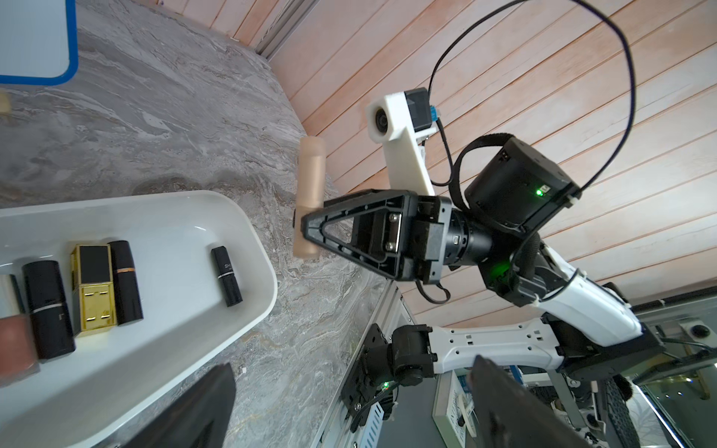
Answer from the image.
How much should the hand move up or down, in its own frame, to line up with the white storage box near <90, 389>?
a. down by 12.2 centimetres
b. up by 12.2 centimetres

a.

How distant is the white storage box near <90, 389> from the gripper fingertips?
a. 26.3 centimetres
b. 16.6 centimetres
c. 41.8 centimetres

a.

